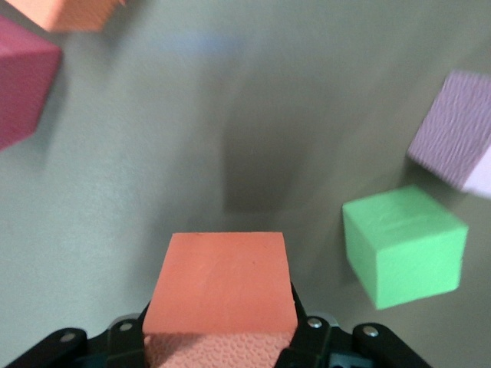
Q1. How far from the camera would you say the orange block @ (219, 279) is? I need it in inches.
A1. 4.9 in

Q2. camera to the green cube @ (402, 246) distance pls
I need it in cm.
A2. 18.6 cm

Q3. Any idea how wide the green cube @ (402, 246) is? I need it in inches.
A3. 3.7 in

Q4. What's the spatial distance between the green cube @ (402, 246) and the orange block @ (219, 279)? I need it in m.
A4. 0.126 m

